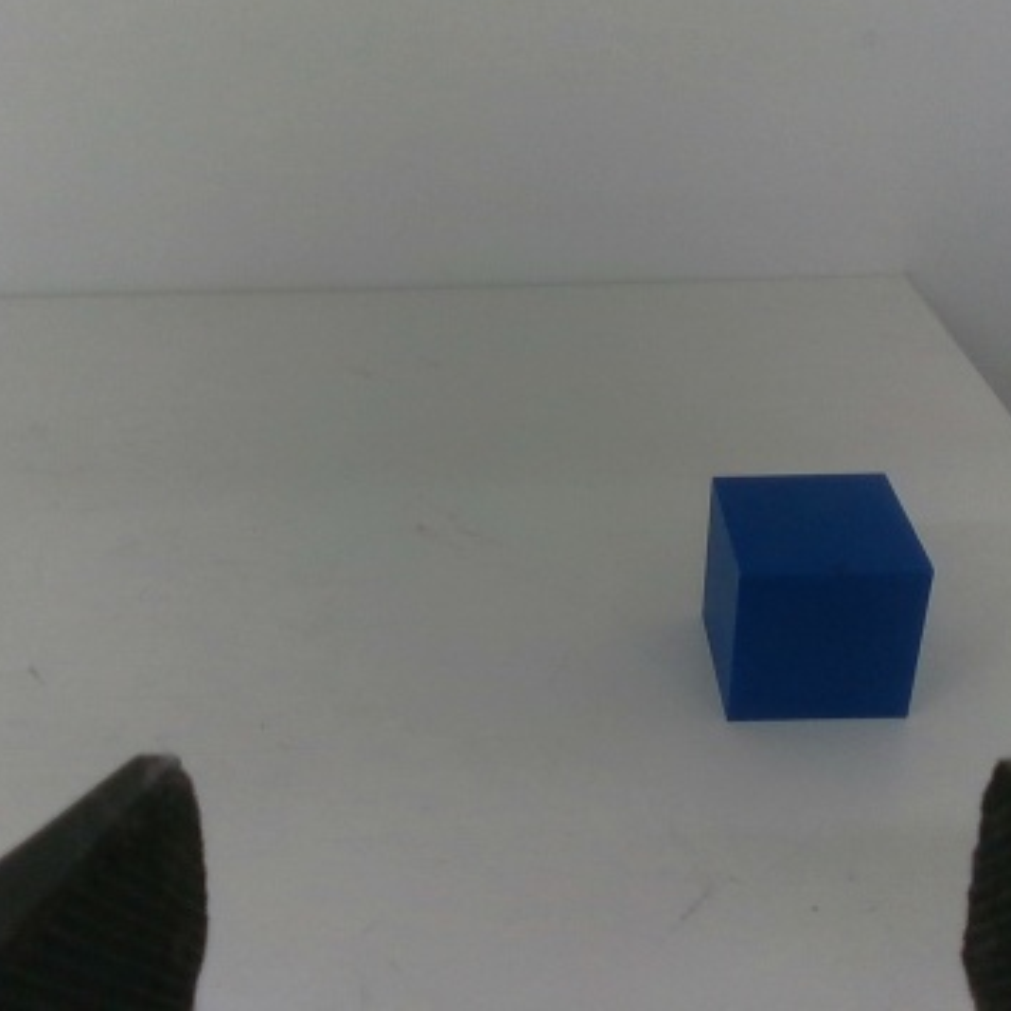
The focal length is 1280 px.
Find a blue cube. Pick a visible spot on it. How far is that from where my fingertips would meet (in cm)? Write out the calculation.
Where the fingertips would meet: at (597, 839), depth ≈ 11.9 cm
Blue cube: at (816, 594), depth ≈ 34.1 cm
Forward = object depth - fingertip depth = 34.1 - 11.9 = 22.2 cm
Right of the fingertips ≈ 7.0 cm
Down from the fingertips ≈ -0.6 cm
Total distance = √(forward² + right² + down²) = √(22.2² + 7.0² + (-0.6)²) = 23.3 cm
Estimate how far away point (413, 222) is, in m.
0.62
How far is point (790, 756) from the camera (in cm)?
35.0
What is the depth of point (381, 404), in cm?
53.1
